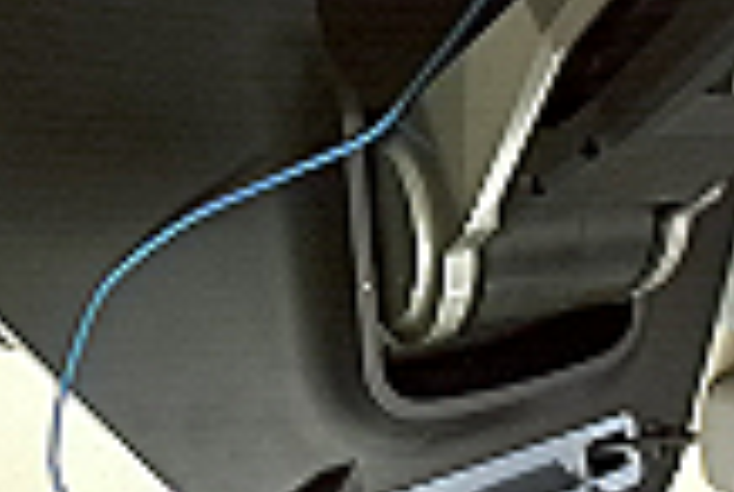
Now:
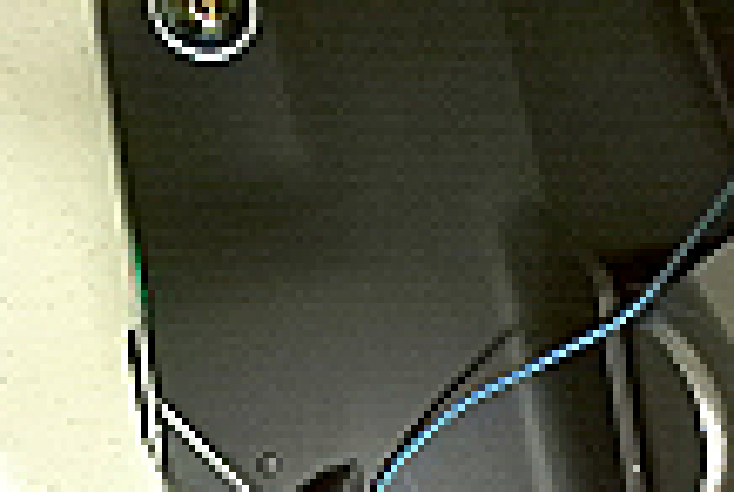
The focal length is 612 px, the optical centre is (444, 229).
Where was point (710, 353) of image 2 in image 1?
[430, 168]
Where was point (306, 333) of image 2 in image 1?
[25, 130]
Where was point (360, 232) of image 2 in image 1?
[98, 33]
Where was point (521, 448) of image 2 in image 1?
[261, 268]
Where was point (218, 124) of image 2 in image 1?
out of view
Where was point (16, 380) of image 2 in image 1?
out of view
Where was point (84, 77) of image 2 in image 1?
out of view
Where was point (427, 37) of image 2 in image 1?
out of view
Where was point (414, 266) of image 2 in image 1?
[158, 76]
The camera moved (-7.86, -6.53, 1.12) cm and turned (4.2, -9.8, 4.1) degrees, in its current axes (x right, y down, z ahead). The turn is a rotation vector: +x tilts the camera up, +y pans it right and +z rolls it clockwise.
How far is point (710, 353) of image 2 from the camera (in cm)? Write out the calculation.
In image 1: (430, 168)
Lens distortion: small
With the camera's turn undone = (430, 168) rotated by (-4.2, 9.8, -4.1) degrees = (532, 210)
Disparity in x = 532 - 710 = -178 px
Pixels from centre = 532 - 444 = 88 px
Depth = (focal length * move right - pixels from centre * move ahead) / disparity = (612 * (-7.86) - 88 * 1.12) / (-178) = (-4810.32 - 98.56) / (-178) = -4908.88 / (-178) = 27.6 cm
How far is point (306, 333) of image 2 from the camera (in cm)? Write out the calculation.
In image 1: (25, 130)
Lens distortion: small
With the camera's turn undone = (25, 130) rotated by (-4.2, 9.8, -4.1) degrees = (162, 206)
Disparity in x = 162 - 306 = -144 px
Pixels from centre = 162 - 444 = -282 px
Depth = (focal length * move right - pixels from centre * move ahead) / disparity = (612 * (-7.86) - (-282) * 1.12) / (-144) = (-4810.32 - (-315.84)) / (-144) = -4494.48 / (-144) = 31.2 cm
